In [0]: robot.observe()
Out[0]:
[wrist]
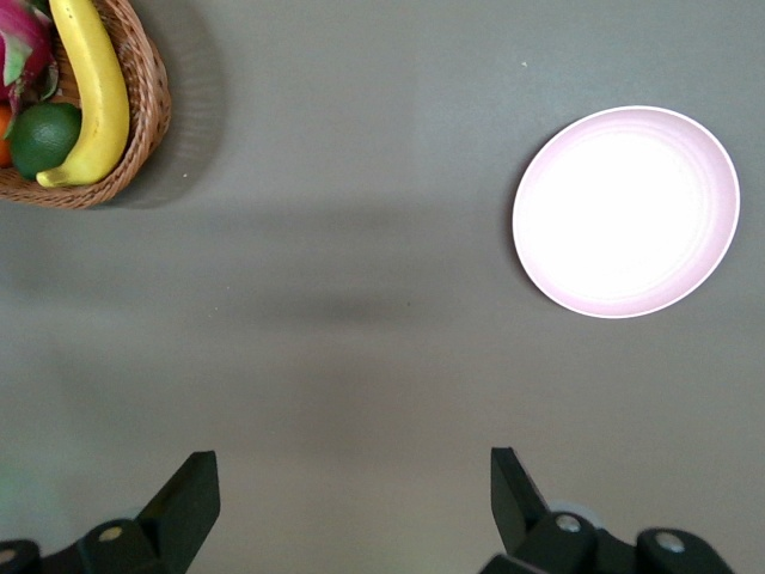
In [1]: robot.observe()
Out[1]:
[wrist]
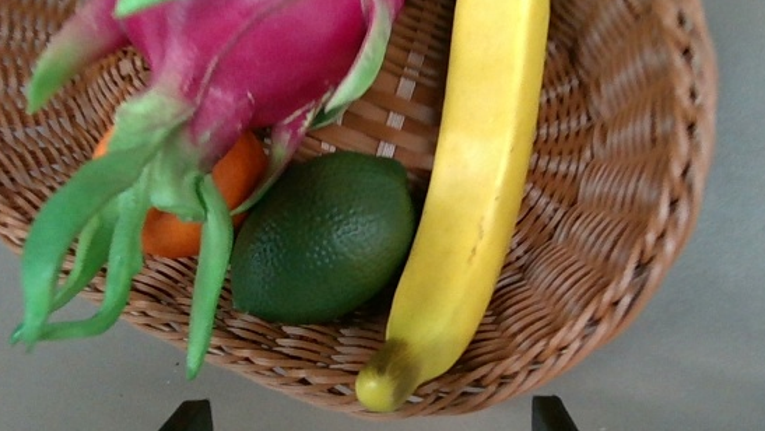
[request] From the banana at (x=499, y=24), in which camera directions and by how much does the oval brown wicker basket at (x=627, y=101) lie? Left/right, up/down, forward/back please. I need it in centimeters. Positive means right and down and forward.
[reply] (5.4, 2.8, 1.1)
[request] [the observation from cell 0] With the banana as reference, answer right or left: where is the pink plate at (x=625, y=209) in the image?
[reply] right
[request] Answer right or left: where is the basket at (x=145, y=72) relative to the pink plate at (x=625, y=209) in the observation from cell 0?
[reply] left
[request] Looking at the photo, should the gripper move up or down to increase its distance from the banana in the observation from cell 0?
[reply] down
